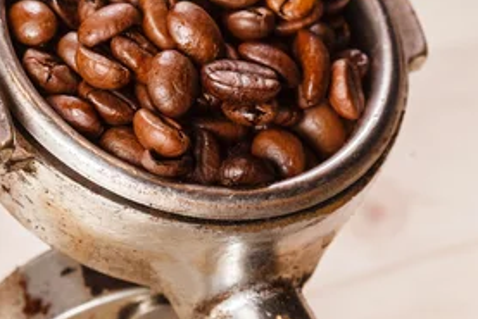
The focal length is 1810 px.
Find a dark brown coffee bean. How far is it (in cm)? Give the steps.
Pixel: (311, 68)
Edge pixels: (309, 31), (313, 106)
Span in pixels = √((313 − 309)² + (106 − 31)²) = 75 px
Physical span ≈ 1.1 cm
Distance from the camera = focal length × physical span / span in pixels = 1810 × 1.1 / 75 = 26.5 cm
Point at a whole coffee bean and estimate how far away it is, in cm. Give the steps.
Pixel: (240, 81)
Edge pixels: (201, 76), (282, 87)
Span in pixels = √((282 − 201)² + (87 − 76)²) = 82 px
Physical span ≈ 1.2 cm
Distance from the camera = focal length × physical span / span in pixels = 1810 × 1.2 / 82 = 26.5 cm
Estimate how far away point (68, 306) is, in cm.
30.9
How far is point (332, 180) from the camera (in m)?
0.267
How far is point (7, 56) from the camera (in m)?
0.272
